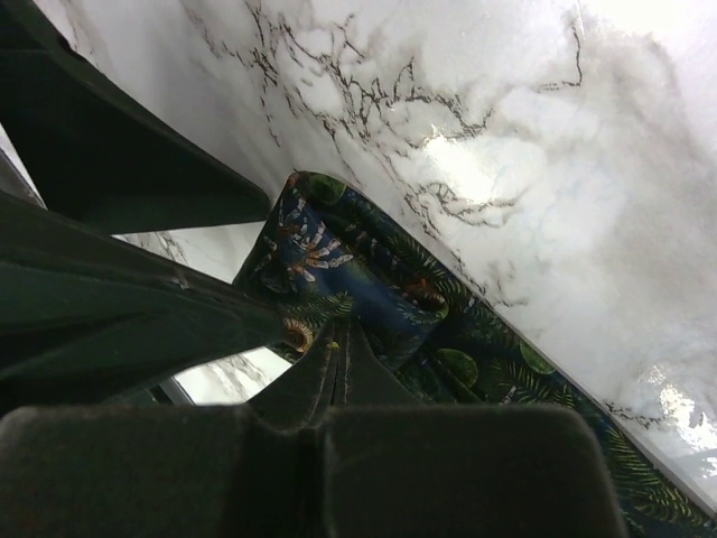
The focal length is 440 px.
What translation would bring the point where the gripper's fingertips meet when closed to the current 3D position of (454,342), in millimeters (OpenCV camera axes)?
(38, 4, 0)

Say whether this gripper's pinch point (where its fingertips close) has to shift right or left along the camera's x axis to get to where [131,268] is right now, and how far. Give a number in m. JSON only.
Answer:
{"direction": "left", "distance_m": 0.047}

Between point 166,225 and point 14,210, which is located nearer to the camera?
point 14,210

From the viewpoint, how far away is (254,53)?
0.157 meters

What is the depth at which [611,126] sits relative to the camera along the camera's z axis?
0.367 feet

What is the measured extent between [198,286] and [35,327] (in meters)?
0.037

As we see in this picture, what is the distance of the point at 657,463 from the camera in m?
0.136

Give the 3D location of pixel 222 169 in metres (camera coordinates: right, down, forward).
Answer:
(-0.051, -0.037, 0.161)

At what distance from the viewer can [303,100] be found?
0.154 meters

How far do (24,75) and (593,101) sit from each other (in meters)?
0.157

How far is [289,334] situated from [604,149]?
4.23 inches

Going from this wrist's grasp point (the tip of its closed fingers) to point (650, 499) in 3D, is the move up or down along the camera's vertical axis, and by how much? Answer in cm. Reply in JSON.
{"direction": "down", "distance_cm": 5.1}

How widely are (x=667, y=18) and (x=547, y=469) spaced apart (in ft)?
0.378

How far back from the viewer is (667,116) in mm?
106

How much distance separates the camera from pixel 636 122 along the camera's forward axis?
0.109 m

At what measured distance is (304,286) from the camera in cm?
13.8

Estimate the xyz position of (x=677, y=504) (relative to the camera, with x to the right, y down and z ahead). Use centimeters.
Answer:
(9.6, 7.1, 13.3)

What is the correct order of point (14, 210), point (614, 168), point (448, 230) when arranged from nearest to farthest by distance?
1. point (14, 210)
2. point (614, 168)
3. point (448, 230)

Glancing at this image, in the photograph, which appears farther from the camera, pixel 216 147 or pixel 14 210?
pixel 216 147

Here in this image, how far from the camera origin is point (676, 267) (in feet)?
0.379

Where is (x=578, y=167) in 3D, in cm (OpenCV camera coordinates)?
(5.9, -2.8, 11.9)

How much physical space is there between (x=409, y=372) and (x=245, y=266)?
6.7 centimetres

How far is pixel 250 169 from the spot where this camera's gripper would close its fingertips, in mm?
77

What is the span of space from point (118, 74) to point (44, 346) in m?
0.144

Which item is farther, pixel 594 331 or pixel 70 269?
pixel 594 331

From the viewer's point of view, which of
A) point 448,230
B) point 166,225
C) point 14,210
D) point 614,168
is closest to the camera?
point 14,210

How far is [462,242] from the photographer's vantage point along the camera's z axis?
14.3cm
